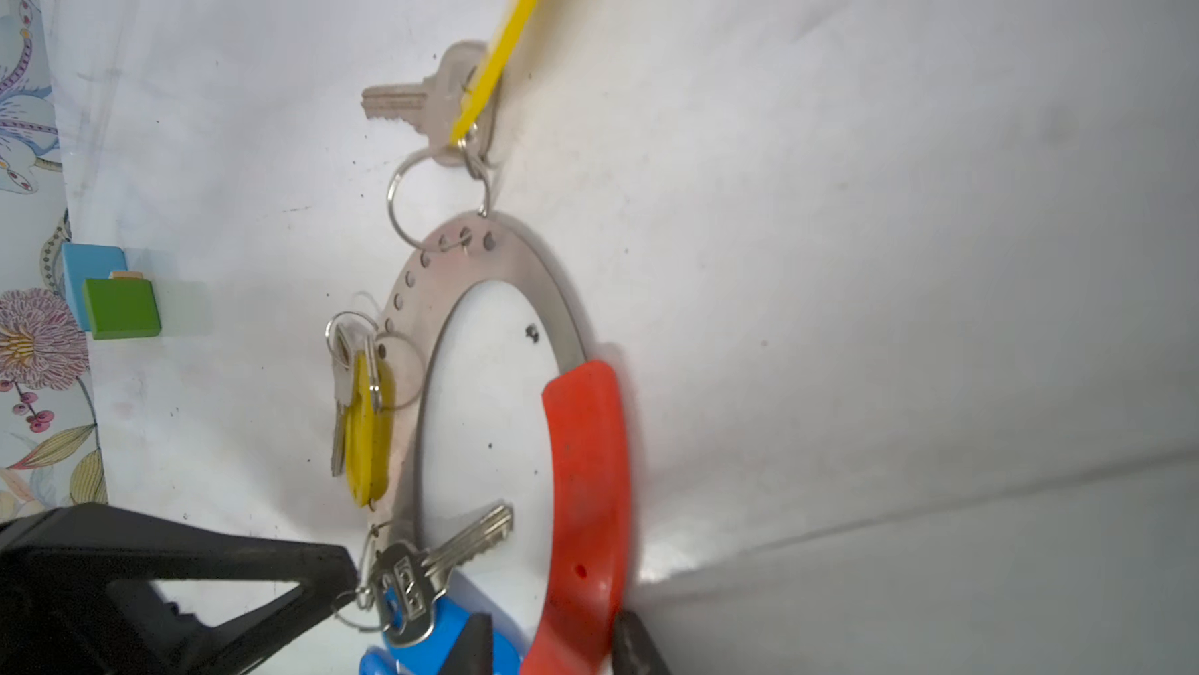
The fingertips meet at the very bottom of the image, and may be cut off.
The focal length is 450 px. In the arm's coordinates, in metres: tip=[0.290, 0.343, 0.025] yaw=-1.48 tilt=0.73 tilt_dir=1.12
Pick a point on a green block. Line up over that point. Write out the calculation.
Green block: pixel (117, 299)
Going straight down, the gripper lands at: (563, 618)
Offset right in the picture ≈ -0.310 m
Offset up in the picture ≈ 0.075 m
Picture right, in the arm's axes = (cos(yaw), sin(yaw)) = (cos(-1.48), sin(-1.48)) = (0.091, -0.996)
Picture up, in the arm's axes = (-sin(yaw), cos(yaw)) = (0.996, 0.091)
Move = offset right × picture right + offset up × picture up = -0.310 × (0.091, -0.996) + 0.075 × (0.996, 0.091) = (0.046, 0.316) m
Target = tip + move = (0.290, 0.343) + (0.046, 0.316) = (0.336, 0.659) m
Distance to move = √(0.046² + 0.316²) = 0.319 m
Lined up already (within 0.02 m)? 0.319 ≥ 0.02, so no
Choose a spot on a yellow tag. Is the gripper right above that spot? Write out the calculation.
Yellow tag: pixel (505, 40)
Going straight down, the gripper lands at: (563, 618)
Offset right in the picture ≈ -0.013 m
Offset up in the picture ≈ 0.115 m
Picture right, in the arm's axes = (cos(yaw), sin(yaw)) = (cos(-1.48), sin(-1.48)) = (0.091, -0.996)
Picture up, in the arm's axes = (-sin(yaw), cos(yaw)) = (0.996, 0.091)
Move = offset right × picture right + offset up × picture up = -0.013 × (0.091, -0.996) + 0.115 × (0.996, 0.091) = (0.113, 0.023) m
Target = tip + move = (0.290, 0.343) + (0.113, 0.023) = (0.403, 0.366) m
Distance to move = √(0.113² + 0.023²) = 0.115 m
Lined up (within 0.02 m)? 0.115 ≥ 0.02, so no
